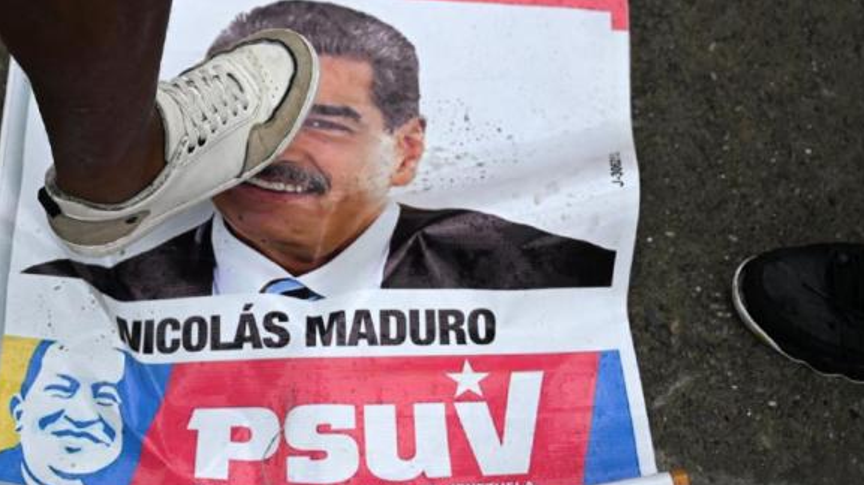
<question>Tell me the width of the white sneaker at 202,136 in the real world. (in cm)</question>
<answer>I'd estimate 11.0cm.</answer>
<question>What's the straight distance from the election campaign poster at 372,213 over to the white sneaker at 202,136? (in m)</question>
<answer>Approximately 0.205m.</answer>
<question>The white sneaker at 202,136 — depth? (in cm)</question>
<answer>It's roughly 124.9cm from the lens.</answer>
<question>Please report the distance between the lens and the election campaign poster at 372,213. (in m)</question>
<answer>Estimated at 1.364m.</answer>
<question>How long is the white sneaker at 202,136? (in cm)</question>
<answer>27.8cm or so.</answer>
